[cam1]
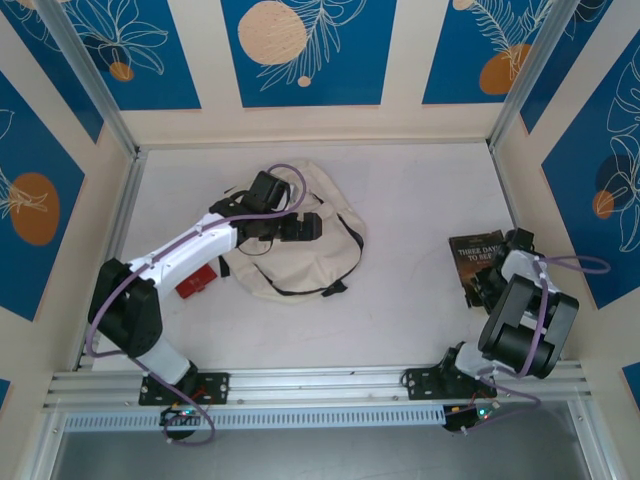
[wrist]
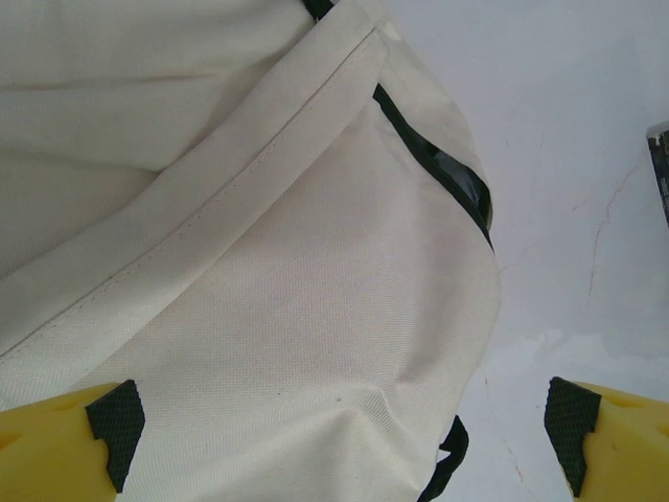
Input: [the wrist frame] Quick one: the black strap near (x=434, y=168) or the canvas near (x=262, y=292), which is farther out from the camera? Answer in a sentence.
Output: The black strap is more distant.
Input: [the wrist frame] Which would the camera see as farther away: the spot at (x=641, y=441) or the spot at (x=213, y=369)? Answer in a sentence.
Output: The spot at (x=213, y=369), it's more distant.
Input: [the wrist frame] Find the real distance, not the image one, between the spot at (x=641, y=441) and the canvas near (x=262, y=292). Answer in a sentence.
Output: They're about 13.5 centimeters apart.
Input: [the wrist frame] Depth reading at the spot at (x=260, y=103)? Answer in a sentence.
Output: It's about 17.5 centimeters away.
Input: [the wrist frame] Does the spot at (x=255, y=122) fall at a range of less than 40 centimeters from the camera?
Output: Yes
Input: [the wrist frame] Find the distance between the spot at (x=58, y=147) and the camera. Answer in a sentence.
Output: I'd estimate 16.8 centimeters.
